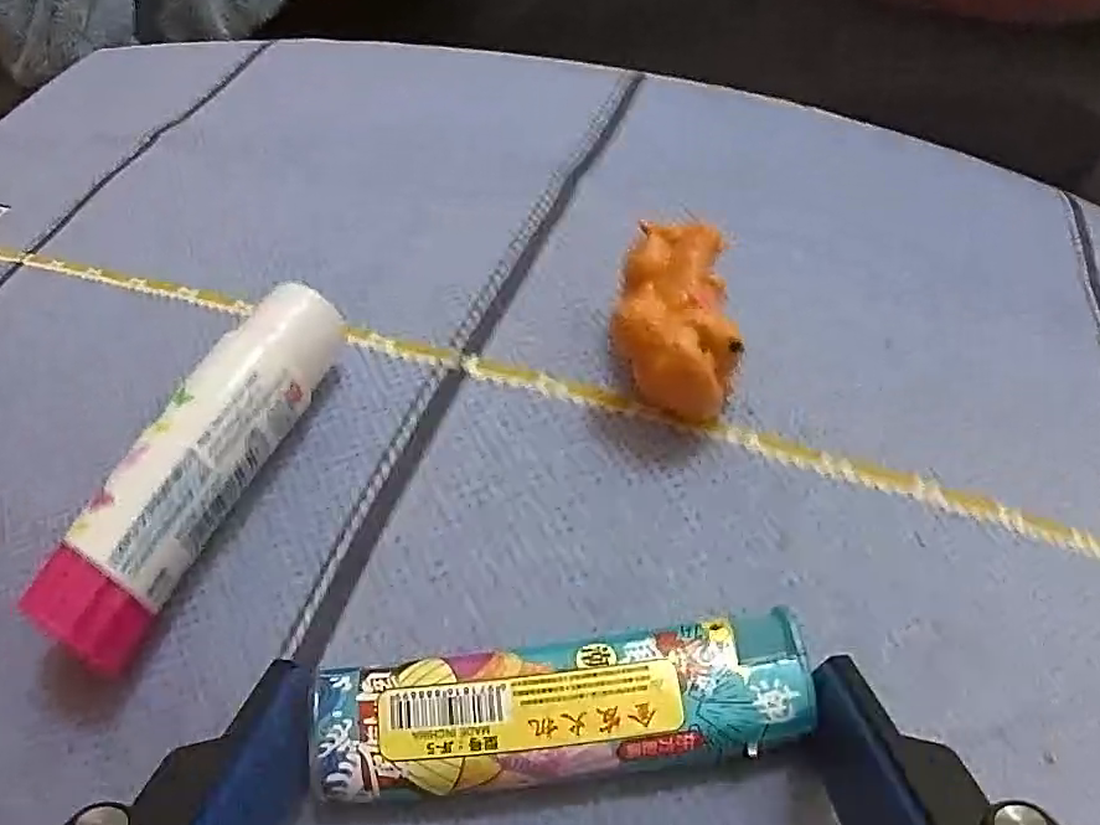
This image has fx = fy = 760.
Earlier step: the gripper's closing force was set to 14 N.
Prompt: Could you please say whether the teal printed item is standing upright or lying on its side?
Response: It is lying on its side.

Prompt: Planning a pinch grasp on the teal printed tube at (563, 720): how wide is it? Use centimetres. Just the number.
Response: 2.1

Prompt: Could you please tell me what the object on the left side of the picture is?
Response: It is a white tube with a pink end, which looks like a glue stick.

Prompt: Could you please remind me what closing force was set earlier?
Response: 14 N

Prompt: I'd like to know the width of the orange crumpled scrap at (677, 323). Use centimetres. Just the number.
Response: 2.5

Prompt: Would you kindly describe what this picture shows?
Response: A gripper's two jaws are at either end of a teal printed tube on a bluish cloth-covered surface, with a white and pink tube and a small orange object nearby.

